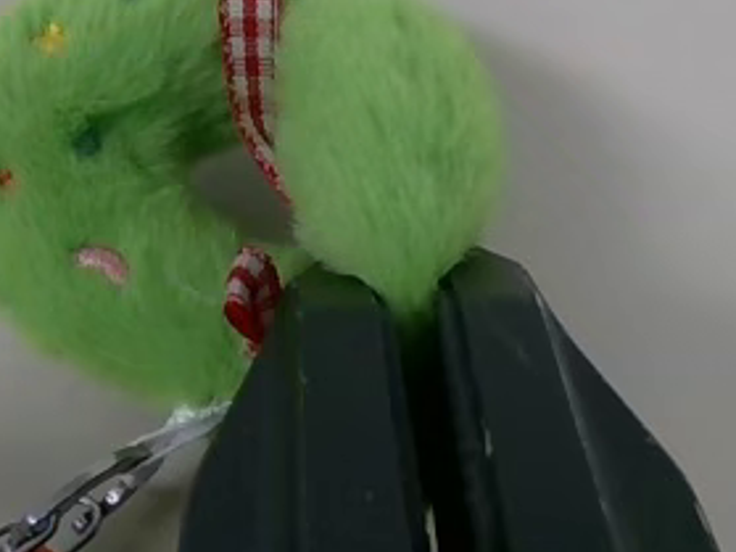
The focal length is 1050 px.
Prompt: how far is the green fuzzy wreath charm at <373, 120> from the point at <391, 183> in real life
In cm, please.
Response: 0.6 centimetres

Prompt: camera distance: the point at <164, 310> less than the point at <362, 415>? (yes/no)
Response: no

Prompt: In this picture, how far from the camera is the green fuzzy wreath charm at <373, 120>? In cm, please.
Response: 8.7 centimetres

